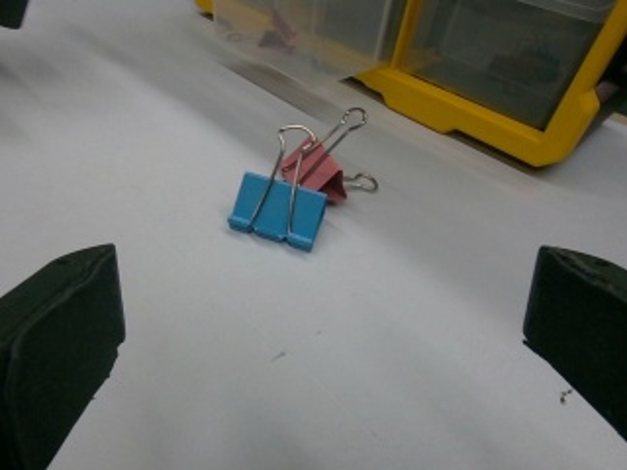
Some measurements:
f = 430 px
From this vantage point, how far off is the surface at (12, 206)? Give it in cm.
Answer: roughly 19 cm
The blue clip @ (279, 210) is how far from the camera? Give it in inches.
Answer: roughly 8 in
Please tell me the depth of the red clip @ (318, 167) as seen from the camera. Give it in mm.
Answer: roughly 223 mm
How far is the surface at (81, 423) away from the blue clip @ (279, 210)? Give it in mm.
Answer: roughly 115 mm
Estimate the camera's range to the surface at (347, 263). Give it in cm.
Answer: roughly 20 cm
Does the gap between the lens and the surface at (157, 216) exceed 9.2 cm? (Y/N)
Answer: Y
